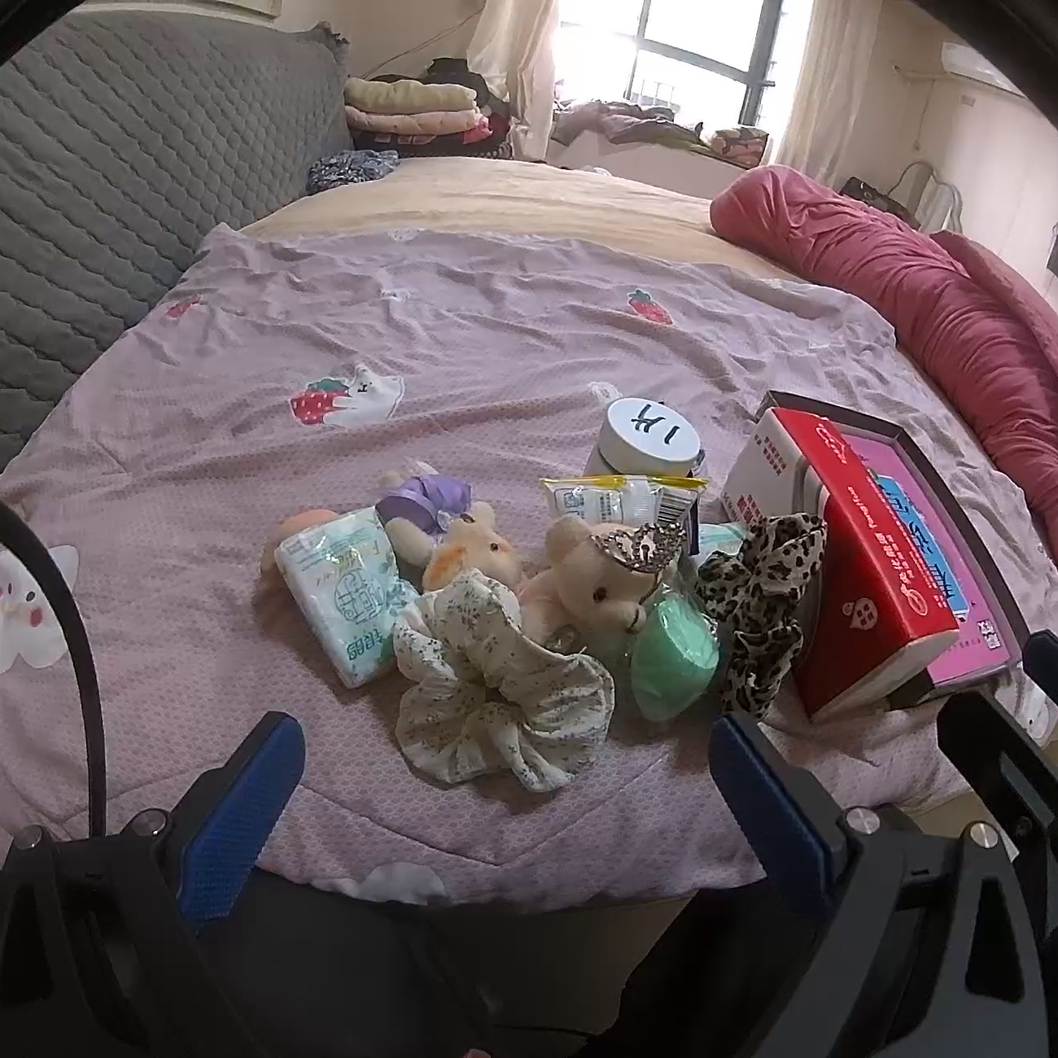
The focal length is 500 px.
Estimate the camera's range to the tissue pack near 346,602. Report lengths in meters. roughly 0.221 m
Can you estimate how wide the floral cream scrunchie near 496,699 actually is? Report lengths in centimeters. roughly 10.4 cm
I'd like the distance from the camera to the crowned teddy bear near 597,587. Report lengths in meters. roughly 0.185 m
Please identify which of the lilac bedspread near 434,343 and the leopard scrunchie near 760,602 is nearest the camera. the leopard scrunchie
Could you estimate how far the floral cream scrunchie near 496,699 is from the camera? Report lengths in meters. roughly 0.209 m
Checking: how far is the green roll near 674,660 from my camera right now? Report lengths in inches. roughly 8.2 in
